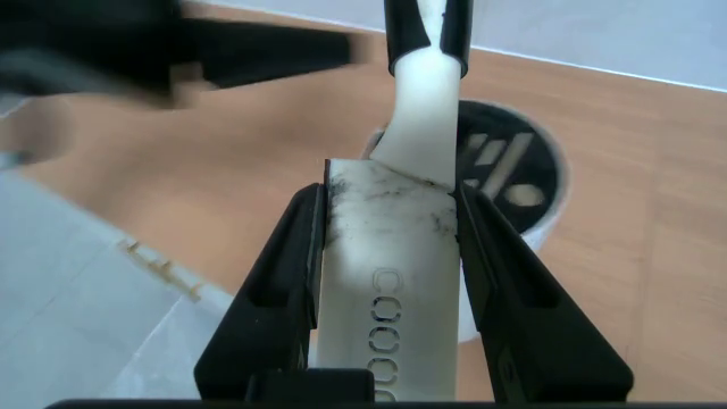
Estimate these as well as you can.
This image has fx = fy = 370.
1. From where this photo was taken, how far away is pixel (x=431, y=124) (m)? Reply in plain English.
Estimated at 0.130 metres.
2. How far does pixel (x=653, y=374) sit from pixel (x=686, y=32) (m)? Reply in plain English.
Somewhere around 0.468 metres.
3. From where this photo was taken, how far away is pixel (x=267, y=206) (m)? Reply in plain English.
I'd estimate 0.564 metres.
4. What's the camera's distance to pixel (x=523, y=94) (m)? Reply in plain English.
0.640 metres, roughly.
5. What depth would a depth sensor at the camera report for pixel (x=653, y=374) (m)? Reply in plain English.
About 0.363 metres from the camera.
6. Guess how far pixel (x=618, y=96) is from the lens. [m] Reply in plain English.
The camera is 0.596 metres from pixel (x=618, y=96).
